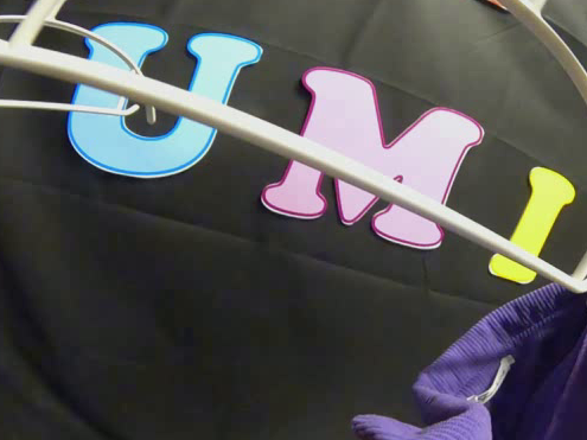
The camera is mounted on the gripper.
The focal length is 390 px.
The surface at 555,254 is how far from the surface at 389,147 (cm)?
Roughly 44.4cm in a straight line.

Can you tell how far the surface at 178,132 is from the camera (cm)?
57.4cm.

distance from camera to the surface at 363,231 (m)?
Roughly 0.563m from the viewpoint.

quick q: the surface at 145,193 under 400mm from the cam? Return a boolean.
false

